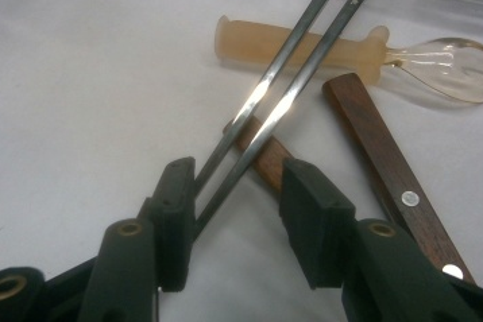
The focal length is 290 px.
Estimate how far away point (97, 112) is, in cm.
16.0
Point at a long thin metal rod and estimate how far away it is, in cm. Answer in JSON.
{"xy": [308, 69], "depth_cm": 13.8}
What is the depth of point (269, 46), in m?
0.143
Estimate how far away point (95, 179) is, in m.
0.144
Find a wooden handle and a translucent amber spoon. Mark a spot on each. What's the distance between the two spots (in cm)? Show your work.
Wooden handle: at (401, 194), depth ≈ 10.9 cm
Translucent amber spoon: at (451, 62), depth ≈ 12.1 cm
Gap across the image ≈ 6.0 cm
Depth gap = 12.1 - 10.9 = 1.2 cm
Straight-line distance = sqrt(gap across the image^2 + depth gap^2) = sqrt(6.0^2 + 1.2^2) = 6.1 cm
